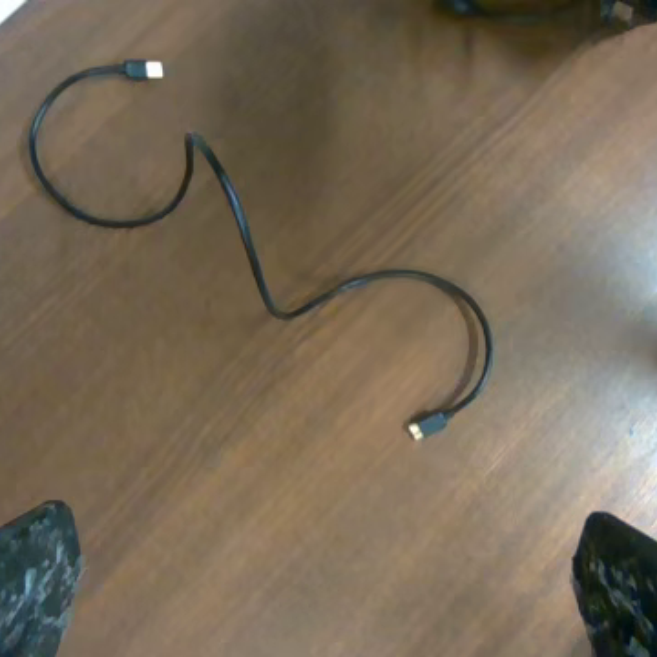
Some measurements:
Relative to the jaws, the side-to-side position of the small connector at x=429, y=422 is three inches right.
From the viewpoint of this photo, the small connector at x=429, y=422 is eighteen inches away.
